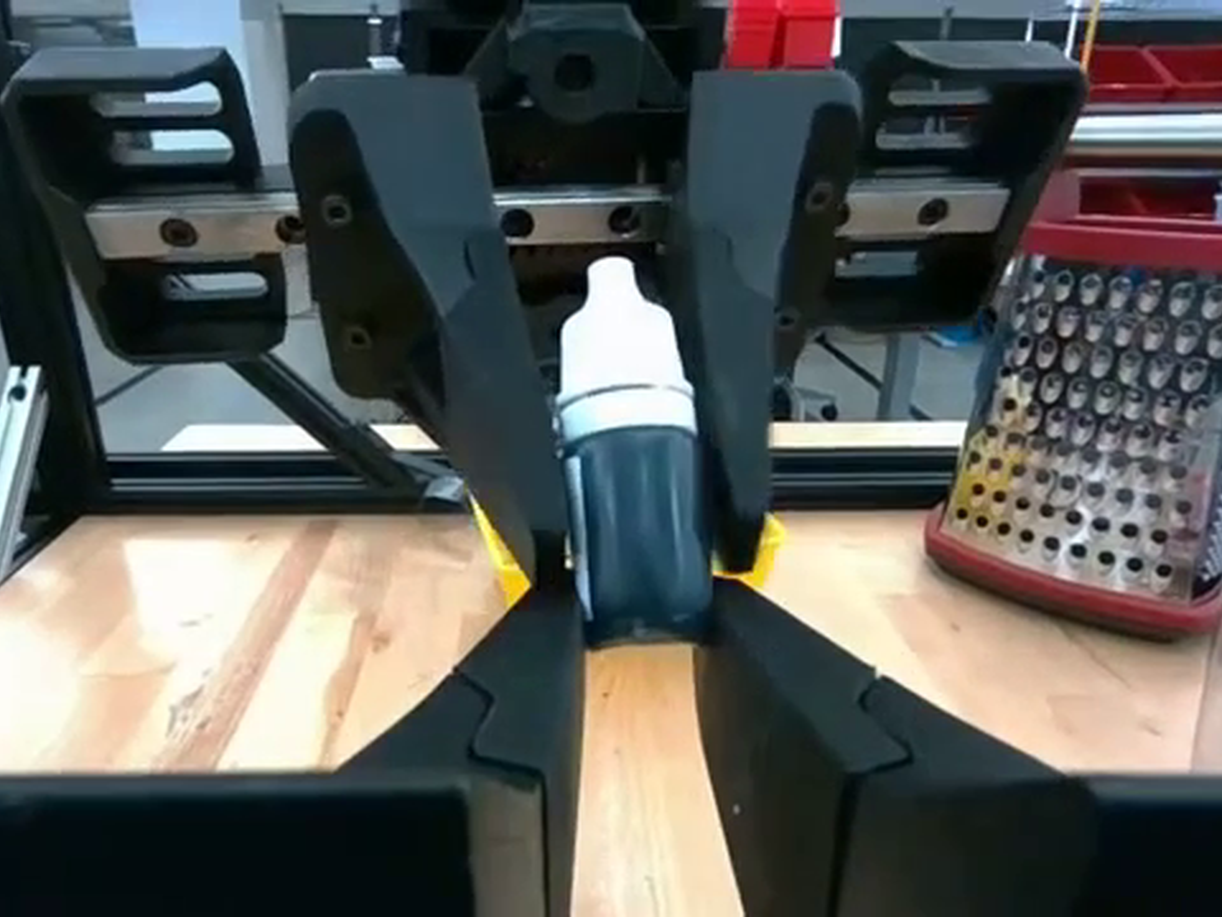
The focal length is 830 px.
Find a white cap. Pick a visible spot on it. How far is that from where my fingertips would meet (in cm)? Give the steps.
Where the fingertips would meet: at (633, 601), depth ≈ 10.9 cm
White cap: at (619, 347), depth ≈ 10.7 cm
Ahead = object depth - fingertip depth = 10.7 - 10.9 = -0.2 cm
Right of the fingertips ≈ -0.2 cm
Down from the fingertips ≈ -3.3 cm
Total distance = √(ahead² + right² + down²) = √((-0.2)² + (-0.2)² + (-3.3)²) = 3.3 cm
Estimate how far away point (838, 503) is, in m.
0.577
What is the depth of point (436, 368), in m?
0.122
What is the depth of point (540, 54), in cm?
14.7
